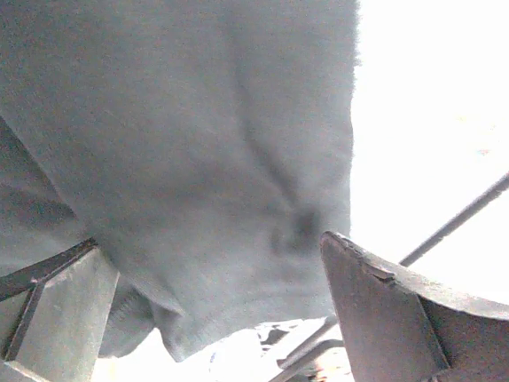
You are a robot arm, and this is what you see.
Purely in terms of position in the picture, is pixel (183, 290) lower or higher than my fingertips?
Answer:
lower
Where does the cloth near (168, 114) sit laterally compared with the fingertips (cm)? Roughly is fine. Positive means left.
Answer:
2
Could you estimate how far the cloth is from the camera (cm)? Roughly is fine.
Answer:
12
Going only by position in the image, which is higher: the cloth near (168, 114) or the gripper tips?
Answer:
the cloth near (168, 114)
